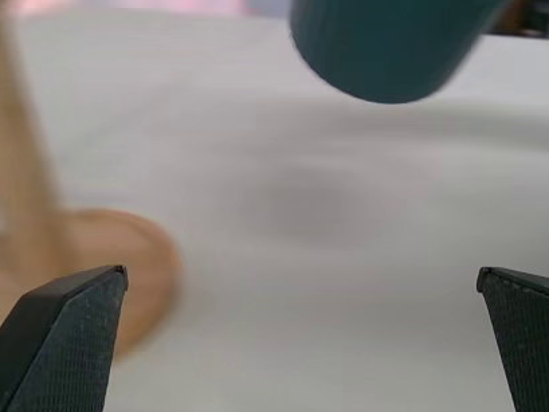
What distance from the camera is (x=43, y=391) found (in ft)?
0.209

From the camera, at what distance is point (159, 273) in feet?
0.889

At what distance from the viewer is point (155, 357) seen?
0.235 m

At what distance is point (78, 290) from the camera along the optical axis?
80 mm

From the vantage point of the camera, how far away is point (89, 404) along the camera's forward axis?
3.08 inches

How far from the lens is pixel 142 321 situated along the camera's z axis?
0.789 feet

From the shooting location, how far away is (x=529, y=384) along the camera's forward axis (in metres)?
0.084

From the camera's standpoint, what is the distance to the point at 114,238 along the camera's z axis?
295 millimetres
